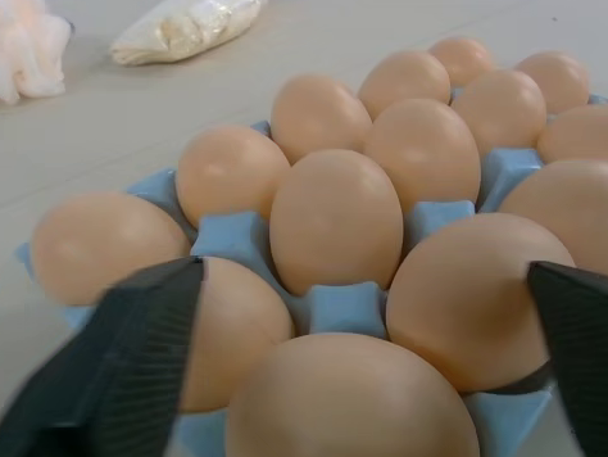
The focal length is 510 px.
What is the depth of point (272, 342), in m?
0.116
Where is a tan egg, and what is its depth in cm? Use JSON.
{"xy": [353, 451], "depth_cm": 8.3}
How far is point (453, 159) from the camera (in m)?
0.164
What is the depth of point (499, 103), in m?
0.193
